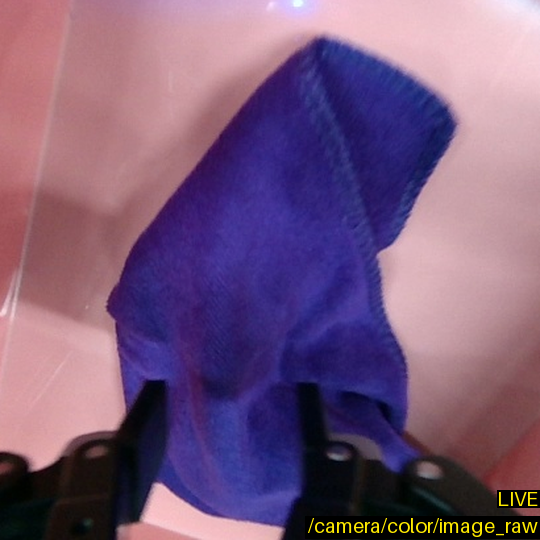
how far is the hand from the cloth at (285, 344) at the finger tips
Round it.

about 1 inch

